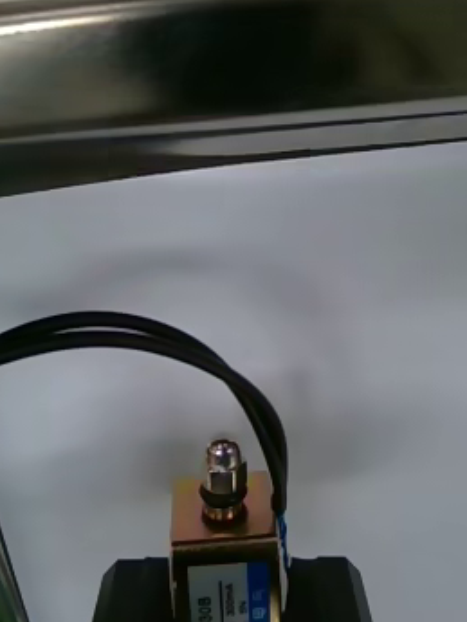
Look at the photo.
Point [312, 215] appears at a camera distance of 4 inches.
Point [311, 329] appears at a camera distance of 4 inches.
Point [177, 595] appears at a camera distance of 4 inches.
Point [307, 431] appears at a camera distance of 4 inches.
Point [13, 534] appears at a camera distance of 5 inches.
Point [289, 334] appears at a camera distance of 4 inches.
